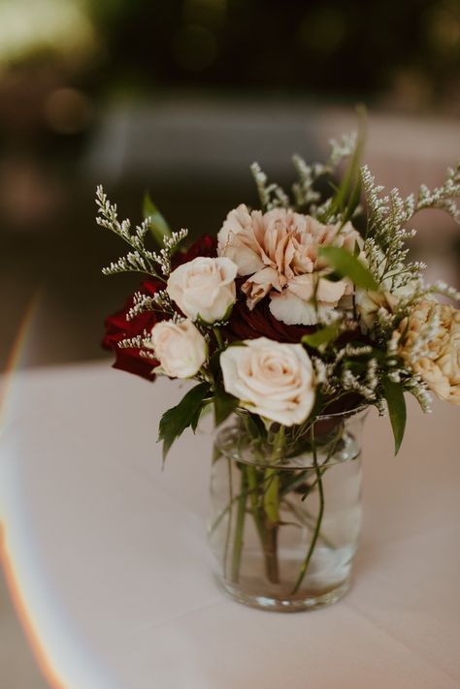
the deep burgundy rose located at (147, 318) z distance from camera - 659 mm.
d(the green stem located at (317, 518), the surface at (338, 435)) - 49 mm.
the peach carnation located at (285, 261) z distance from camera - 638 mm.
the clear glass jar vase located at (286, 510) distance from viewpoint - 710 mm.
